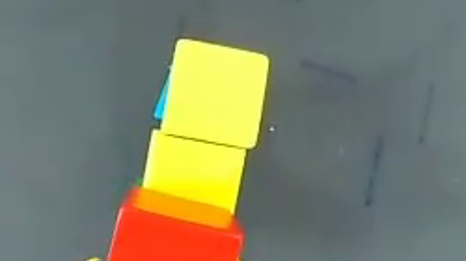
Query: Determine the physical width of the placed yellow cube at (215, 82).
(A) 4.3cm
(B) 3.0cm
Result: (B) 3.0cm
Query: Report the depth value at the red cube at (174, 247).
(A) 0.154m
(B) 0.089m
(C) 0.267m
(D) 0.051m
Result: (B) 0.089m
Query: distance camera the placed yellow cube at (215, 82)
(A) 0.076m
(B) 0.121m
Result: (B) 0.121m
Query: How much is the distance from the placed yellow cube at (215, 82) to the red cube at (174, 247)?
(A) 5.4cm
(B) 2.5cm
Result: (A) 5.4cm
